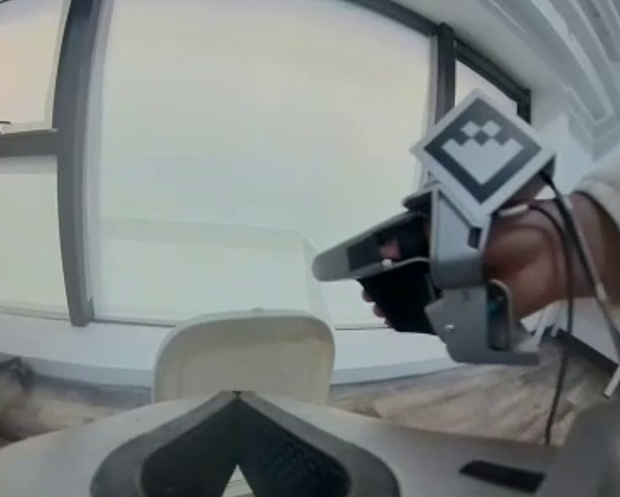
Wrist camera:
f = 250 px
> Tell me if the surface at <164, 164> is nearer to the camera than 1.6 m. (Y/N)
Y.
> Which is the more distant of the surface at <39, 427> and the surface at <425, 361>?
The surface at <425, 361>.
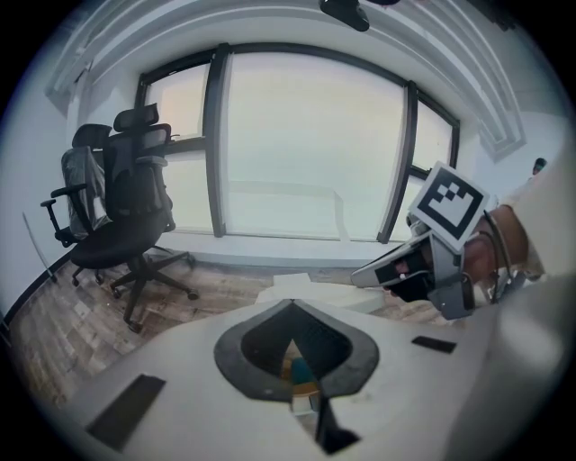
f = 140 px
> Tell me if the surface at <193, 203> is nearer to the camera than 3 m. (Y/N)
Y.
> Which is the more distant of the surface at <335, 239> and the surface at <175, 227>?
The surface at <335, 239>.
